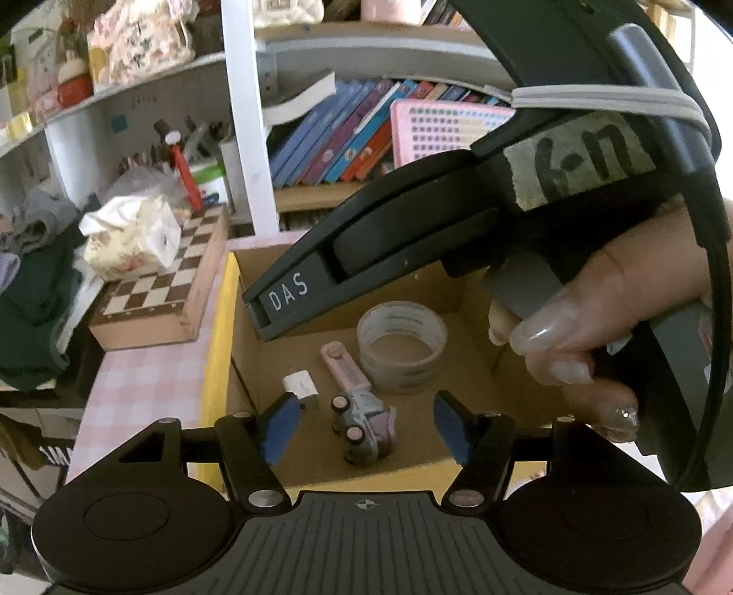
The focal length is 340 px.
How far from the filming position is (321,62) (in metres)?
0.57

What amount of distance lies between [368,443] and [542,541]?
0.21 meters

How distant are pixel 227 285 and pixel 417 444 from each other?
0.684ft

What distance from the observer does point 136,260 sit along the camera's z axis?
0.35 m

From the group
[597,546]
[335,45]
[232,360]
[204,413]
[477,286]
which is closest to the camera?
[597,546]

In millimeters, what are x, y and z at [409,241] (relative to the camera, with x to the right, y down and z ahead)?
(8, -14, 65)

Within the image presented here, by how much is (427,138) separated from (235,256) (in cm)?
38.3

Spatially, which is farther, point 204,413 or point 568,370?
point 204,413

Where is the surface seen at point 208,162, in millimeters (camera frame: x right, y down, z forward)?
(-292, -282, 535)

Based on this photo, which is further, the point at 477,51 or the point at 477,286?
the point at 477,51

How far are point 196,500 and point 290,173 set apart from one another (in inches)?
23.65

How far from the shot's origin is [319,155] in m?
0.55

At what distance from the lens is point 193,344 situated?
0.37 meters

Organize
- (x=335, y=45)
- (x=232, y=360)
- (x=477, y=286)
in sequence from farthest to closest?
(x=335, y=45) → (x=477, y=286) → (x=232, y=360)

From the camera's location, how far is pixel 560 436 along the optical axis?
79 millimetres

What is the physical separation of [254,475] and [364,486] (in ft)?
0.32

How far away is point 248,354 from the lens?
30.3 centimetres

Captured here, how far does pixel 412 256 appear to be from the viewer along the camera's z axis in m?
0.07

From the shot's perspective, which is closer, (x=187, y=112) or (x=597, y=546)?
(x=597, y=546)

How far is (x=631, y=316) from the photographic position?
5.6 cm

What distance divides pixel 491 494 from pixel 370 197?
0.215 ft

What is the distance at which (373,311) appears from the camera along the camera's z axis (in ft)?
1.10

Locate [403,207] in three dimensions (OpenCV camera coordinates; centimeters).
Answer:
(0.7, -2.1, 6.3)
